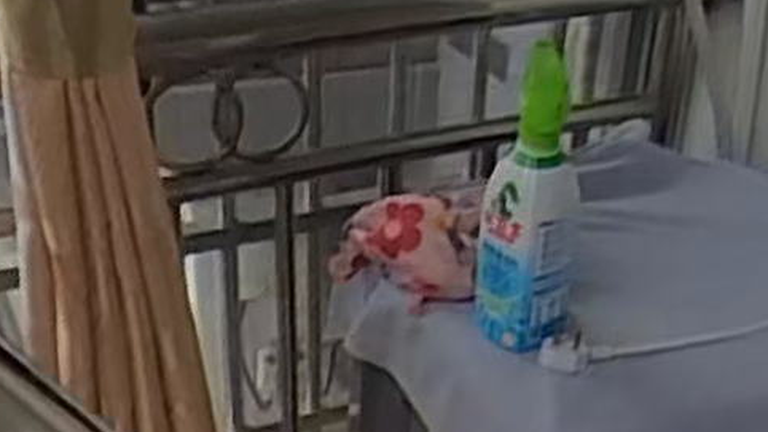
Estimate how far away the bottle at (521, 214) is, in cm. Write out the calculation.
Edges: (546, 39), (515, 352)
Actual size ≈ 24.6 cm
Size in pixels = √((546 − 515)² + (352 − 39)²) = 315 px
Focal length ≈ 1250 px
Distance from the camera = focal length × actual size / size in pixels = 1250 × 24.6 / 315 = 97.6 cm
